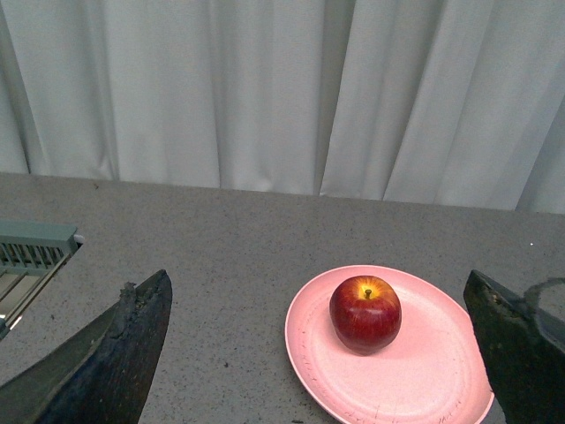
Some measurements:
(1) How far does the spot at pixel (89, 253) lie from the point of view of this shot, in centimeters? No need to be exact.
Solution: 55 cm
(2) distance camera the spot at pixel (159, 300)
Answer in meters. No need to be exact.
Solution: 0.09 m
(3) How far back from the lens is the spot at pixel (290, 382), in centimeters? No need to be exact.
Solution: 38 cm
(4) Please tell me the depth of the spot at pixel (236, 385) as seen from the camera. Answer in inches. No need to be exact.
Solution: 15 in
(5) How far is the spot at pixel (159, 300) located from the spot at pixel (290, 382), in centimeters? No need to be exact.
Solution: 33 cm
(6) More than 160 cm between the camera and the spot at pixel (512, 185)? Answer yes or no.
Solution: no
